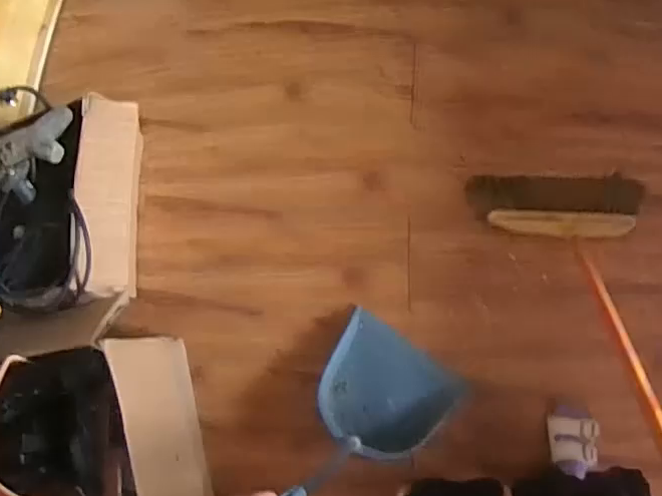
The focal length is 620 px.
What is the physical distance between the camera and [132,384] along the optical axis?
939mm

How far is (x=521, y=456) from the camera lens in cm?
110.9

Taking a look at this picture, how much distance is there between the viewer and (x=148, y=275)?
1.325m

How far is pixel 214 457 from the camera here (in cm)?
128.1

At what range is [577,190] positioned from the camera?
3.916 ft

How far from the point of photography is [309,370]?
1250 millimetres

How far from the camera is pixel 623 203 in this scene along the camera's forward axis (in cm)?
116.8

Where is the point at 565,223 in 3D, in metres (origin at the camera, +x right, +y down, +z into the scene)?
(0.456, -0.053, 1.152)

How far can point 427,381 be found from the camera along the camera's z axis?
47.26 inches

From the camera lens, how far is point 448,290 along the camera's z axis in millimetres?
1223
